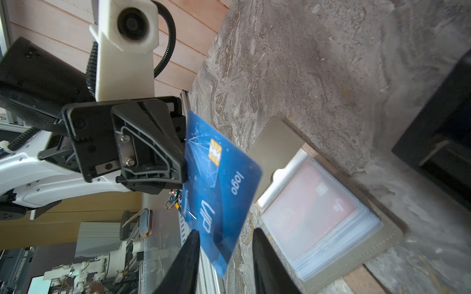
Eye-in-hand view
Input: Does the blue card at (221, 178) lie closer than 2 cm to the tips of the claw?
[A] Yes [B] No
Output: [B]
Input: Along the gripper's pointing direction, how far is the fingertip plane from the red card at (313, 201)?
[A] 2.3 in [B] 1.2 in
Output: [A]
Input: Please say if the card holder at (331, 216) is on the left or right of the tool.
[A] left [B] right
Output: [B]
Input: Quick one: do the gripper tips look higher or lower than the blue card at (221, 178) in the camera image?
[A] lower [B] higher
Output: [A]
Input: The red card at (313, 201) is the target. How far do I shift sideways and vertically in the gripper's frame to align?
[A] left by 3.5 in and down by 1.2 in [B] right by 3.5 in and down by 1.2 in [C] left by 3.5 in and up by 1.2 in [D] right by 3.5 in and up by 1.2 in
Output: [B]
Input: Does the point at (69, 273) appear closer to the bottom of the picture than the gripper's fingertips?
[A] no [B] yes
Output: [B]
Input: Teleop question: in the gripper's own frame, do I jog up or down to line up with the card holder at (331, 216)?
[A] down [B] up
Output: [A]
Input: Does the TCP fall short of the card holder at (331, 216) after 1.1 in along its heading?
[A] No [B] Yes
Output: [B]
